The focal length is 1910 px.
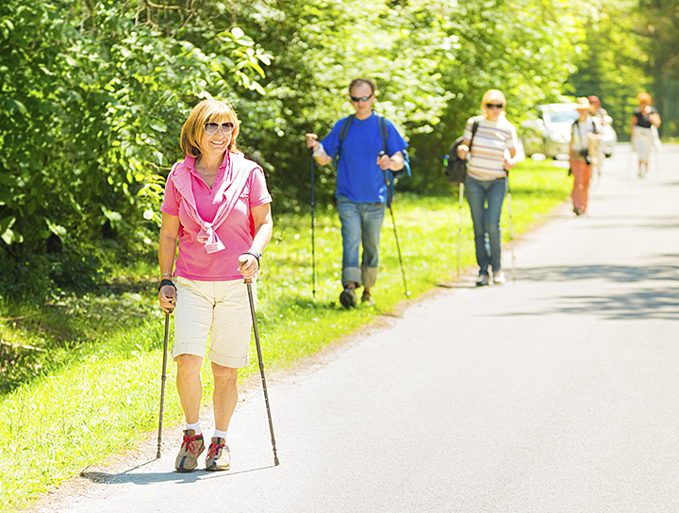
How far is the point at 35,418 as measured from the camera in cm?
1166

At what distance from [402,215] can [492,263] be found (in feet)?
49.6

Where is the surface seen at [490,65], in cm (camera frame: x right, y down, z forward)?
(327, -413, 4122)

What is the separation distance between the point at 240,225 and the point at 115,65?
25.7 ft

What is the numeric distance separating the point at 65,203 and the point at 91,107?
3.62m

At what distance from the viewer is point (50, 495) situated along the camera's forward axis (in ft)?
30.5

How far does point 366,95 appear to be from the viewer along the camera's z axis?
728 inches

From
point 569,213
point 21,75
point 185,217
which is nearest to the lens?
point 185,217

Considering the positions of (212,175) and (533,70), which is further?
(533,70)

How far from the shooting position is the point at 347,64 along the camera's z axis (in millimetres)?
28984

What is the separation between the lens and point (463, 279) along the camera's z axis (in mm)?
24297

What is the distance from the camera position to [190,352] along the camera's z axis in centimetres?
994

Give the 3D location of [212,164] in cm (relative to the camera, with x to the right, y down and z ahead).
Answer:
(-68, -49, 1023)

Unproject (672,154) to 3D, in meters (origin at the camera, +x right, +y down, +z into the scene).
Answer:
(12.72, -3.90, 72.75)

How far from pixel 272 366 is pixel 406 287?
7246 mm

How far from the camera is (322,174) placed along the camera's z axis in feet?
122

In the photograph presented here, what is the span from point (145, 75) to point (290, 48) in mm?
11703

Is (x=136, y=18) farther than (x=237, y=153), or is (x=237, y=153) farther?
(x=136, y=18)

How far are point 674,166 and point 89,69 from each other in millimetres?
45995

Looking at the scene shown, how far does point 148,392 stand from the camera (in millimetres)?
12695

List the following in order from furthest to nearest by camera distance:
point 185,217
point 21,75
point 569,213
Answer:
point 569,213, point 21,75, point 185,217

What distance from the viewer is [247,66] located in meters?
17.7

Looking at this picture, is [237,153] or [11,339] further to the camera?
[11,339]
